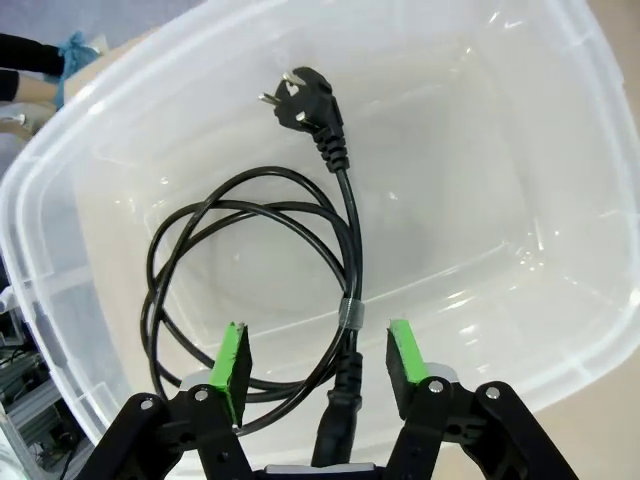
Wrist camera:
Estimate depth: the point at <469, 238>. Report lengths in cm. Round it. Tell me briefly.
From the viewpoint of this photo, the point at <469, 238> is 23 cm away.

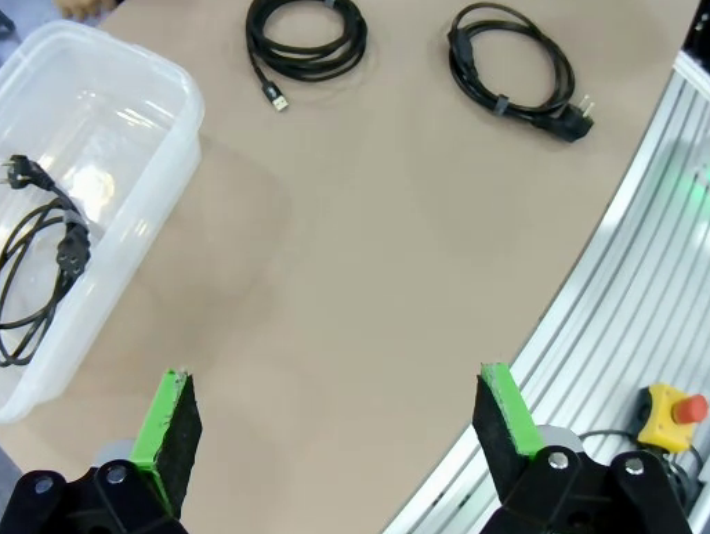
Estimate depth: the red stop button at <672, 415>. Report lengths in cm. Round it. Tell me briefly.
From the viewpoint of this photo, the red stop button at <672, 415> is 54 cm away.

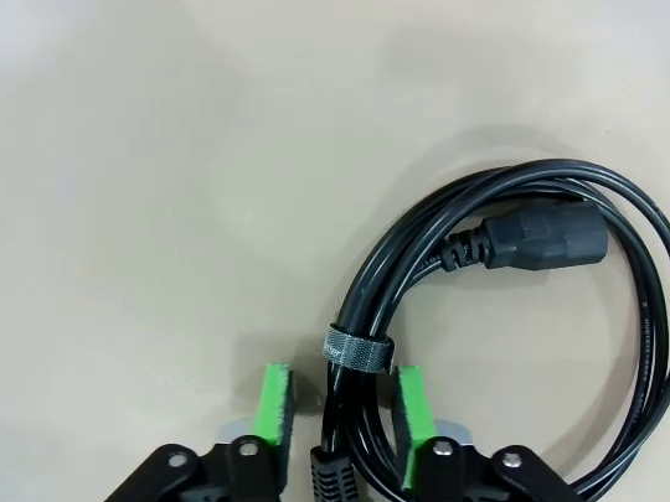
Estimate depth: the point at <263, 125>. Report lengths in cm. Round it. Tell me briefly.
From the viewpoint of this photo, the point at <263, 125> is 15 cm away.

